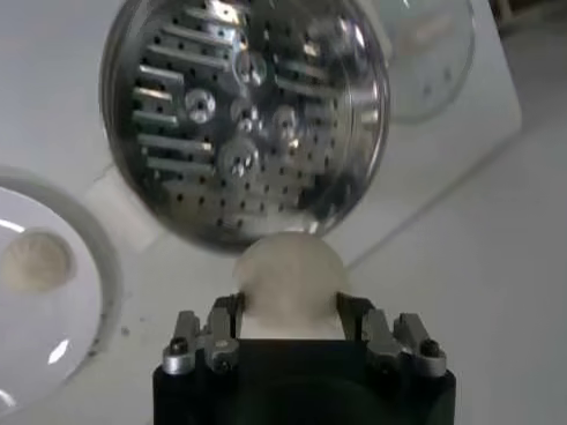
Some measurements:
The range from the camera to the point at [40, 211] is 0.485 m.
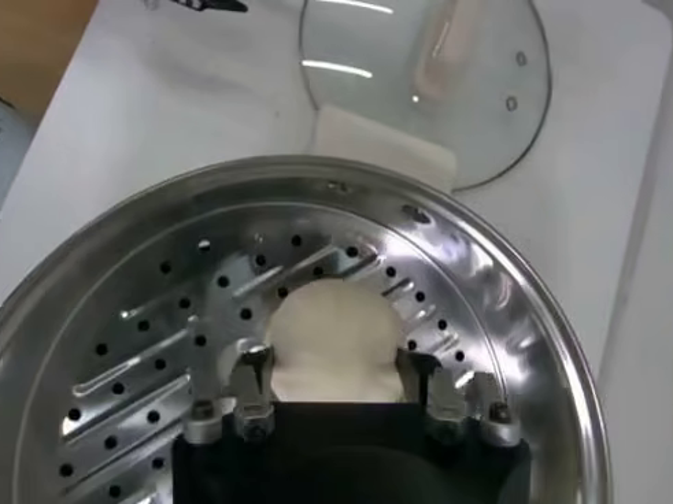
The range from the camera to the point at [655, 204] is 0.508 m.
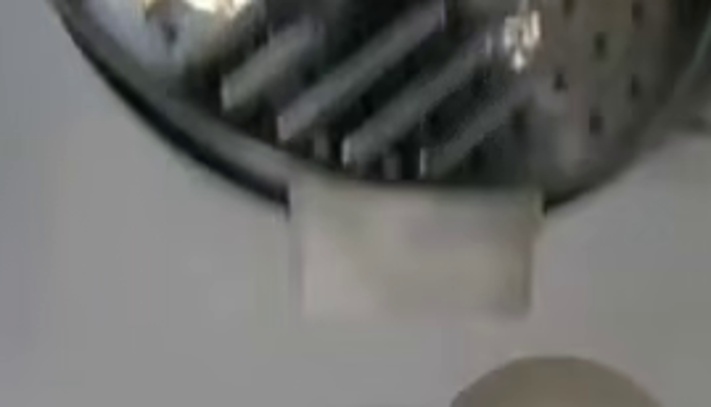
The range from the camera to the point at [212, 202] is 0.494 m.
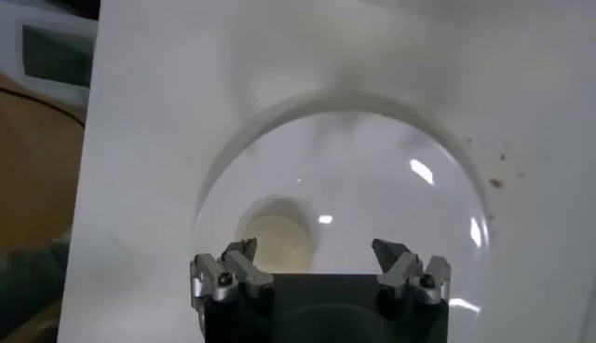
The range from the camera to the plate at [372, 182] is 0.324 m.
